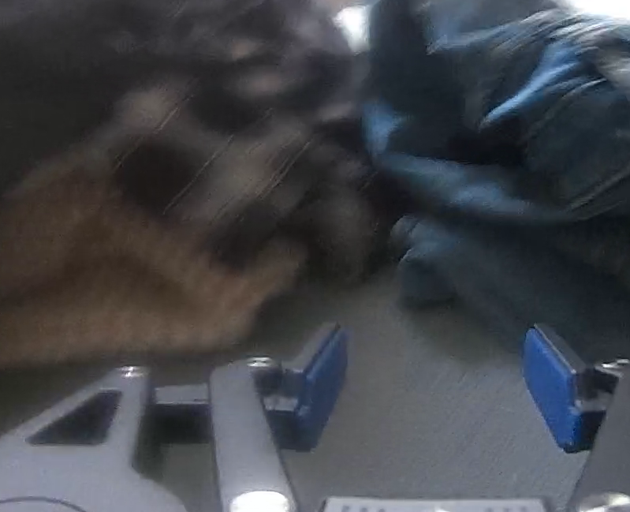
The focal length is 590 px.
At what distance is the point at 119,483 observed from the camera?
0.070 m

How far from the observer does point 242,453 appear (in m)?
0.080

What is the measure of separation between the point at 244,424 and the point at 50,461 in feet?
0.099

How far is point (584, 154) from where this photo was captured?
215mm

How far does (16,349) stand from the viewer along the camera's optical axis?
0.306 meters

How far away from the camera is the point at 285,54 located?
0.351m

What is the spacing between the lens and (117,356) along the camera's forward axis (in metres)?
0.305

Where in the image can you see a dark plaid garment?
(113, 53)

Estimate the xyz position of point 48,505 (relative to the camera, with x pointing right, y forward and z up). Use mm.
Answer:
(-35, 65, -31)

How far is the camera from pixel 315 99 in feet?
1.150

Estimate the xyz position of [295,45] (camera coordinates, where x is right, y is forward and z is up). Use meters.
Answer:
(-0.015, 0.356, 0.131)

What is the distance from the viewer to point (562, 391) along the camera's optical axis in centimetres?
10.0
